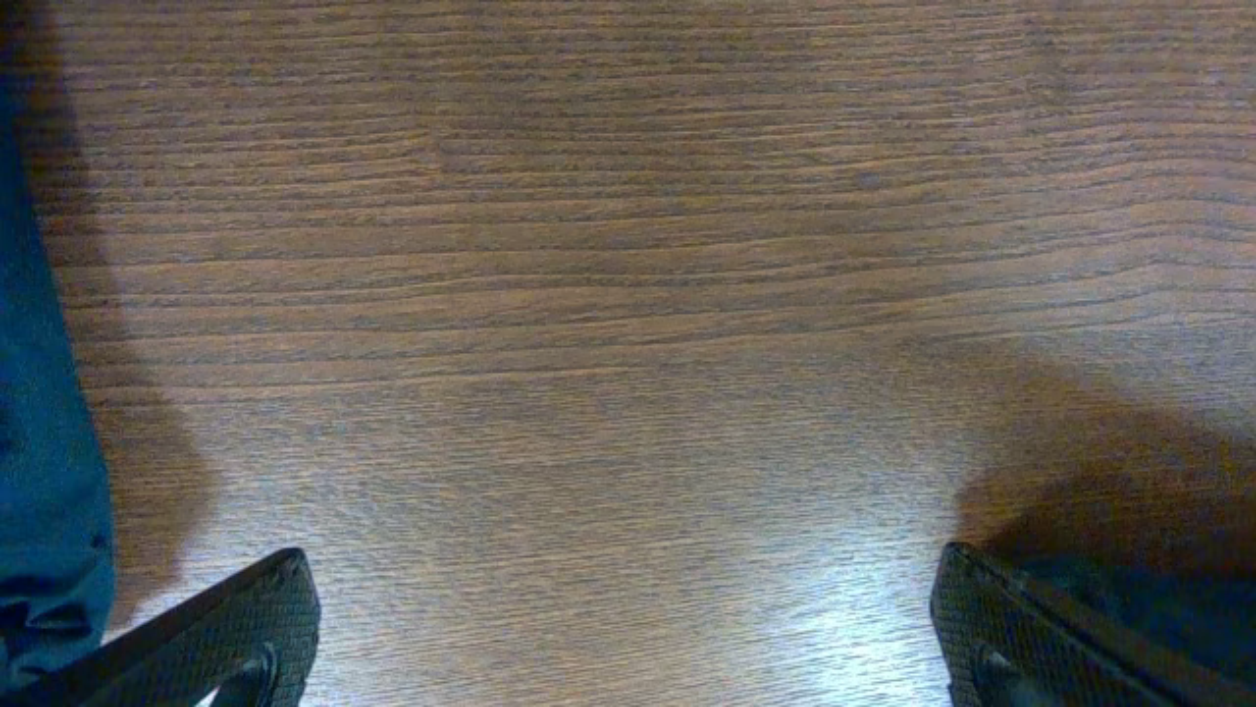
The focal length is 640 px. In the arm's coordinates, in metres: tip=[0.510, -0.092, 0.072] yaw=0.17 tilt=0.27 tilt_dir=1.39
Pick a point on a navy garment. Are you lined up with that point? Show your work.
Navy garment: at (53, 482)
Going straight down, the gripper lands at: (599, 419)
Error right in the picture ~ -0.127 m
Error up in the picture ~ -0.009 m
Picture right, in the arm's axes = (cos(yaw), sin(yaw)) = (cos(0.17), sin(0.17)) = (0.986, 0.169)
Picture up, in the arm's axes = (-sin(yaw), cos(yaw)) = (-0.169, 0.986)
Move = error right * picture right + error up * picture up = -0.127 * (0.986, 0.169) + (-0.009) * (-0.169, 0.986) = (-0.124, -0.030) m
Goal = tip + move = (0.510, -0.092) + (-0.124, -0.030) = (0.386, -0.122) m
Distance to move = sqrt((-0.124)**2 + (-0.030)**2) = 0.128 m
Lined up (within 0.02 m)? 0.128 >= 0.02, so no
